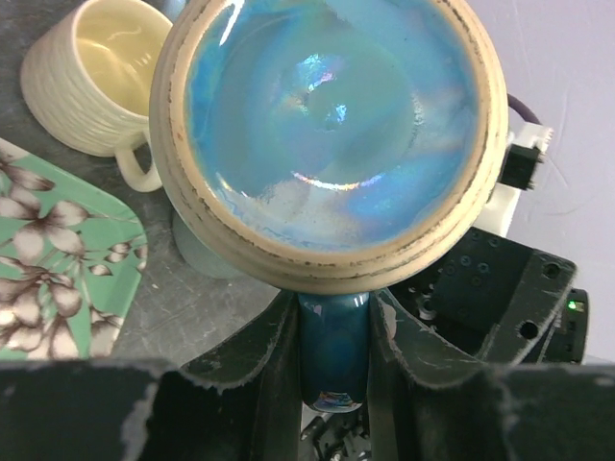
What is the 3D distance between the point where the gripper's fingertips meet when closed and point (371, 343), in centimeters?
3.8

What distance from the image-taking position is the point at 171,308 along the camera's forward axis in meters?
0.384

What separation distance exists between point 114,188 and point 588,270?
0.640m

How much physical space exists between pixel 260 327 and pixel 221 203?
3.0 cm

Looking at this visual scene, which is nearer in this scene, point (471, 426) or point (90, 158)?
point (471, 426)

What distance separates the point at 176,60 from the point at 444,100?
0.196ft

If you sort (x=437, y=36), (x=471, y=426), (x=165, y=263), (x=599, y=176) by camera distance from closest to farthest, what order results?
(x=471, y=426), (x=437, y=36), (x=165, y=263), (x=599, y=176)

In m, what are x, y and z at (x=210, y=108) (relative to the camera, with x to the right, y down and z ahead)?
(-0.022, -0.028, 0.096)

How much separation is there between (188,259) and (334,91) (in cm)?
32.9

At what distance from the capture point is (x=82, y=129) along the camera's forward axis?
0.311 m

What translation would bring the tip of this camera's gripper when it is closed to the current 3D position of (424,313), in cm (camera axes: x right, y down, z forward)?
(5.5, 2.7, 7.6)

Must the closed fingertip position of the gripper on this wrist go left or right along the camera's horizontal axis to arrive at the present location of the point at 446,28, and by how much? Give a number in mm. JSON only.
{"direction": "right", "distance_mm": 20}

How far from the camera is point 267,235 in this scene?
0.297ft

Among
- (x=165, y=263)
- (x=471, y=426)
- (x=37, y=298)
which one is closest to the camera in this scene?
(x=471, y=426)

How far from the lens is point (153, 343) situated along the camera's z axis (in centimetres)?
36.7

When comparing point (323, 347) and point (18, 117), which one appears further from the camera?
point (18, 117)

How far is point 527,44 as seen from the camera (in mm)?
555

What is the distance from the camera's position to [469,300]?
8.40 inches

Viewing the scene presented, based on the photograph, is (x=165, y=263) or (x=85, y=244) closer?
(x=85, y=244)

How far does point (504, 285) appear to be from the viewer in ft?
0.676

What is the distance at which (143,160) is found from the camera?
0.382 meters

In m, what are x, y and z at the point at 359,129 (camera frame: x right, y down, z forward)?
(0.012, -0.023, 0.092)

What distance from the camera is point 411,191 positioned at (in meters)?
0.090

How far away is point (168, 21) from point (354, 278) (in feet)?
1.004

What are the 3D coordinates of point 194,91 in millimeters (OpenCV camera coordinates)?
(-25, -31, 95)

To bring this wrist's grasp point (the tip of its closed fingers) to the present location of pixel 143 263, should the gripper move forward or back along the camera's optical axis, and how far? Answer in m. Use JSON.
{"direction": "forward", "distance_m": 0.201}

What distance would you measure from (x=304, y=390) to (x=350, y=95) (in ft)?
0.256
